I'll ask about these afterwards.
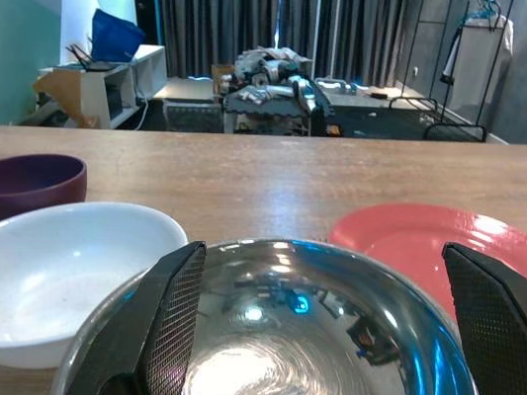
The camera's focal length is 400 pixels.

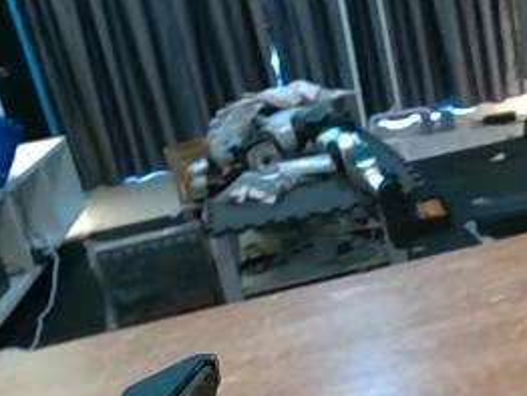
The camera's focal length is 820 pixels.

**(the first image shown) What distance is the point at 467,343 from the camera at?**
I'd say 91 mm.

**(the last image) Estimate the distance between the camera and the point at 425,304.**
Somewhere near 595 mm.

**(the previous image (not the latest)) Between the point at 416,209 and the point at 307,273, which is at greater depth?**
Looks like the point at 416,209.

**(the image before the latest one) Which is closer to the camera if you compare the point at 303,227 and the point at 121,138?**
The point at 303,227 is closer.

